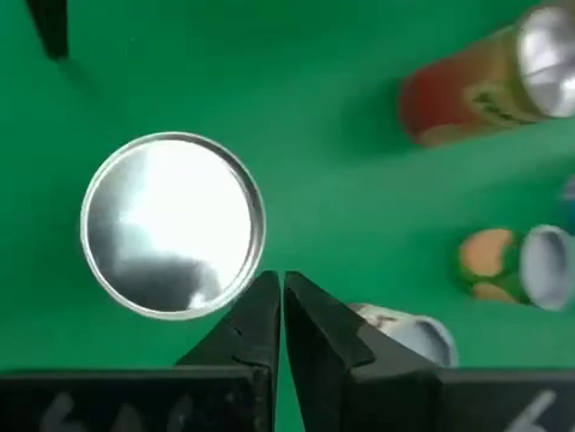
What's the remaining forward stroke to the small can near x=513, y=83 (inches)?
The gripper's remaining advance to be level with the small can near x=513, y=83 is 5.6 inches.
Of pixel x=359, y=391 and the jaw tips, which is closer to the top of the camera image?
The jaw tips are closer to the top edge than pixel x=359, y=391.
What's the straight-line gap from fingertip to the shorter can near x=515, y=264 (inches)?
The gap between the jaw tips and the shorter can near x=515, y=264 is about 10.5 inches.
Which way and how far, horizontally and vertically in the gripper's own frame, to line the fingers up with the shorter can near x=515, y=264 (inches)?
The alignment correction needed for the shorter can near x=515, y=264 in the end effector's frame is 7.6 inches right and 3.0 inches down.
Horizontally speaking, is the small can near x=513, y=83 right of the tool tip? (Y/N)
Y
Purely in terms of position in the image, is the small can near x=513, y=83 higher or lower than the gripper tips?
The small can near x=513, y=83 is higher in the image.
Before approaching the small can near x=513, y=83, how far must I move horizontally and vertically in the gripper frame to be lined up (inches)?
To line the gripper up with the small can near x=513, y=83 in its own frame, it should move 5.7 inches right and 2.1 inches up.
